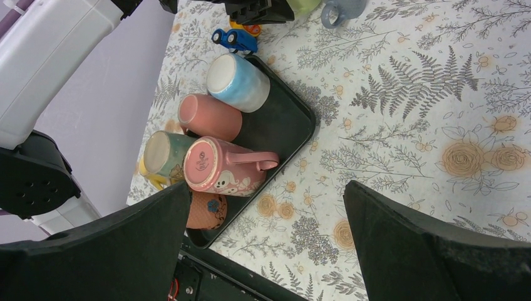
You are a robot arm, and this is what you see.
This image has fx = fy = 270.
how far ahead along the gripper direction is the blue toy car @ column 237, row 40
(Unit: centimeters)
41.4 cm.
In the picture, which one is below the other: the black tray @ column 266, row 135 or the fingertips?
The fingertips.
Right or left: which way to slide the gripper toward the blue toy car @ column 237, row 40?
Left.
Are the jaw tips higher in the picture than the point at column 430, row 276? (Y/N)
Y.
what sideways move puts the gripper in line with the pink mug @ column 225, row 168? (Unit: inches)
2.4 in left.
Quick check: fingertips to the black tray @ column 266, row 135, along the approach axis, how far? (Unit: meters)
0.264 m.
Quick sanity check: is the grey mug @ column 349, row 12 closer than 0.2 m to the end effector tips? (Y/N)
N.
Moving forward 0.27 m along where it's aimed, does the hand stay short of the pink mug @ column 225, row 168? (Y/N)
N.
